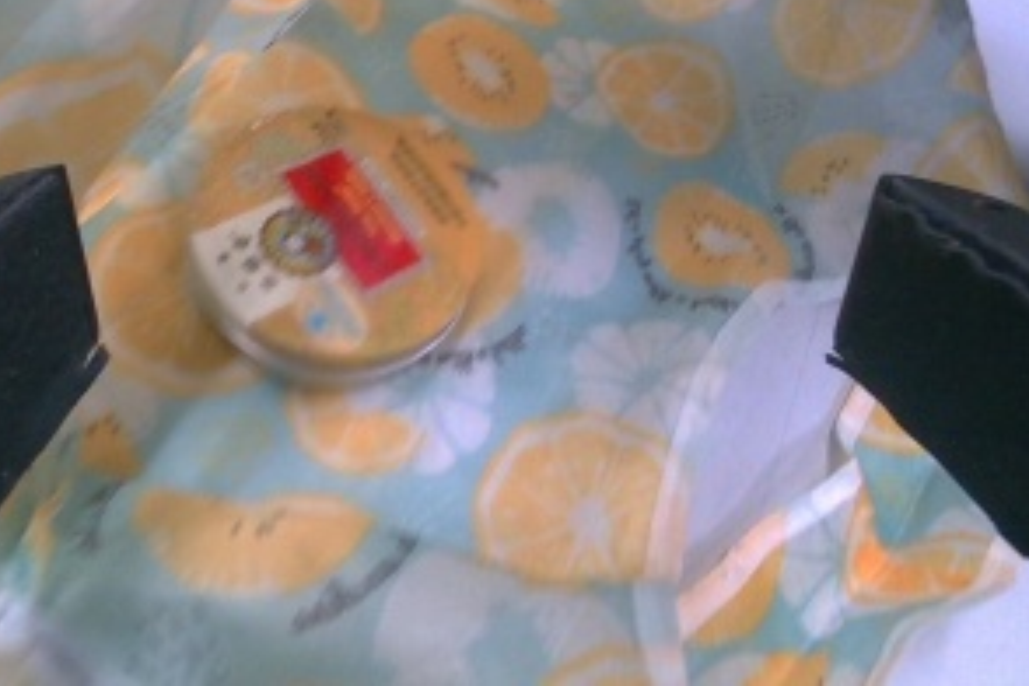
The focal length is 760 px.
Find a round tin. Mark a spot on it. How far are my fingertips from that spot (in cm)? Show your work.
Where the fingertips would meet: at (446, 233), depth ≈ 10.8 cm
Round tin: at (337, 229), depth ≈ 17.8 cm
Forward = object depth − fingertip depth = 17.8 − 10.8 = 7.0 cm
Right of the fingertips ≈ -2.2 cm
Down from the fingertips ≈ -0.4 cm
Total distance = √(forward² + right² + down²) = √(7.0² + (-2.2)² + (-0.4)²) = 7.3 cm
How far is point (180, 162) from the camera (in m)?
0.203
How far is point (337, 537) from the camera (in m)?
0.168
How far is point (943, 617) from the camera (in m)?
0.198
